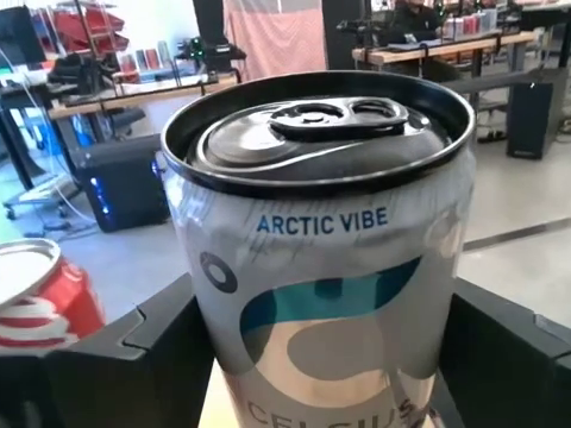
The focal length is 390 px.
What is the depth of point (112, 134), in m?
3.002
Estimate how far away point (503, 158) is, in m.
2.994
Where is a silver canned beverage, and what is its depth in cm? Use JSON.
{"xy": [317, 239], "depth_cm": 6.0}
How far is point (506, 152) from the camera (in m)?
3.084
